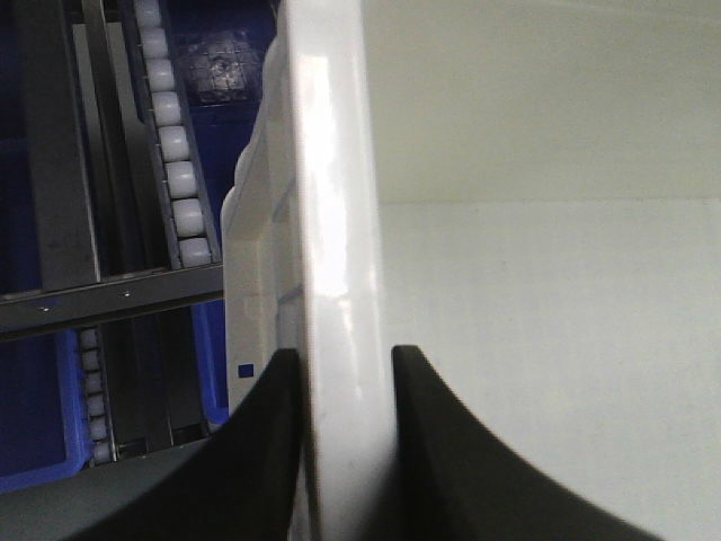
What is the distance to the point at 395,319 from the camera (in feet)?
1.074

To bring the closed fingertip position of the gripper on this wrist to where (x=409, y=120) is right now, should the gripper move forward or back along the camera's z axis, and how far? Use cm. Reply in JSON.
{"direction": "forward", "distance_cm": 12.2}

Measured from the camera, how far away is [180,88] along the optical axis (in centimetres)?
54.6

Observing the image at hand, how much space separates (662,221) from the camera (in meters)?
0.381

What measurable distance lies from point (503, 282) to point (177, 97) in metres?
0.366

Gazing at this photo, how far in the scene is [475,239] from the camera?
341 mm

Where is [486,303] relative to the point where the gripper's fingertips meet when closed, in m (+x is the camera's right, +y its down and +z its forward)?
(0.083, 0.004, 0.215)

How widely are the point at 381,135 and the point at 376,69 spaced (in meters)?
0.053

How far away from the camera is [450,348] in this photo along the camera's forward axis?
32.5 centimetres

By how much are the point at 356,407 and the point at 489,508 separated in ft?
0.099

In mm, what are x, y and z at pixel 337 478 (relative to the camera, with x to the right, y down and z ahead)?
(-2, 36, 86)

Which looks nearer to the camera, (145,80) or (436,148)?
(436,148)

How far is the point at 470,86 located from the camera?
0.225 m

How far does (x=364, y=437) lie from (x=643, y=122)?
24.9 cm

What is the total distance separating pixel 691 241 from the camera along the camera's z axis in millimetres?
384

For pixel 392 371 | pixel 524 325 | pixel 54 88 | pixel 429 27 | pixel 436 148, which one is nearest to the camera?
pixel 392 371

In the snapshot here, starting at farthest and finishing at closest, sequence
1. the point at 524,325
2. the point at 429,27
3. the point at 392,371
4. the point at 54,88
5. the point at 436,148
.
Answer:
the point at 54,88 → the point at 524,325 → the point at 436,148 → the point at 429,27 → the point at 392,371

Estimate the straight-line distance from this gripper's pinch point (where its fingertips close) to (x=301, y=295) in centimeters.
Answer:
2.8

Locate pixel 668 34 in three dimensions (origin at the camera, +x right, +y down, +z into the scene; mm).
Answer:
(122, -81, 214)

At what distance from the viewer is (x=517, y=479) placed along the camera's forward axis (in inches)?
2.72

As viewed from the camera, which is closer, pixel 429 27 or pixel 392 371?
pixel 392 371

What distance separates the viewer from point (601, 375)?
0.344m

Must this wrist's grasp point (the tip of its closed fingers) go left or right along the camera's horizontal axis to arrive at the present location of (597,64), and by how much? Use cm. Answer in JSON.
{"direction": "right", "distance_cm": 9.9}

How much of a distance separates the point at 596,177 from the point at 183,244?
0.339m

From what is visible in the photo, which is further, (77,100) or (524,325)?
(77,100)

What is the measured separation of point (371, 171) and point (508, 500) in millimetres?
64

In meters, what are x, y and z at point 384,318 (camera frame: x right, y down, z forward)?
(0.007, 0.013, 0.101)
